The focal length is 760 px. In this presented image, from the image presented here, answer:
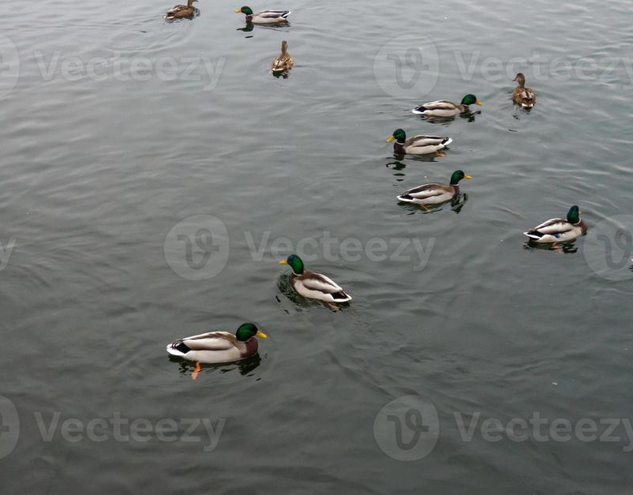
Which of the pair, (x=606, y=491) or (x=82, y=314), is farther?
(x=82, y=314)

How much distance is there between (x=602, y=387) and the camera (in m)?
11.2

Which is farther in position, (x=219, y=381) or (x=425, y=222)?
(x=425, y=222)

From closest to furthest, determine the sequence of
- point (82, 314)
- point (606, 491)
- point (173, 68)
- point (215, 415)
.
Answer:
1. point (606, 491)
2. point (215, 415)
3. point (82, 314)
4. point (173, 68)

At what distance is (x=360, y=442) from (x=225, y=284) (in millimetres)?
4703

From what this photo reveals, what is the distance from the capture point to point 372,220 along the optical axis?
618 inches

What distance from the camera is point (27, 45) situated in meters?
26.2

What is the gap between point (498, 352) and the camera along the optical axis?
12.0 metres

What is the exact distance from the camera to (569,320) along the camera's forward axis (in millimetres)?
12598

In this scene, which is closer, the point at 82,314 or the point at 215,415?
the point at 215,415

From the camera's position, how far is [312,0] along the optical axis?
28.7m

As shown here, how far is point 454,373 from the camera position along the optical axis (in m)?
11.7

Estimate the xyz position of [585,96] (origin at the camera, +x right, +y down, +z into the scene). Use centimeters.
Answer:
(734, -412, 2032)

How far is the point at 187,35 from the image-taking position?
25893 millimetres

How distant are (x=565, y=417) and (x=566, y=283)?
3.42 meters

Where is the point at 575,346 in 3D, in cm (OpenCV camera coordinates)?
(423, 161, 1203)

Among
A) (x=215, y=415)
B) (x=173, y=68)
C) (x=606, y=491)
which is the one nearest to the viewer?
(x=606, y=491)

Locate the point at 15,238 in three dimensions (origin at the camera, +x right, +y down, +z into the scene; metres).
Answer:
(-6.09, -0.16, 15.93)

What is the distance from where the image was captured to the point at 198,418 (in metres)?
11.4

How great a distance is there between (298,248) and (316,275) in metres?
1.57

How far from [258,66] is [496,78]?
23.6 ft

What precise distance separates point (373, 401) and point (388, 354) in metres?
1.07

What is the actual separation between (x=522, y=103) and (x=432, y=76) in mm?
3163
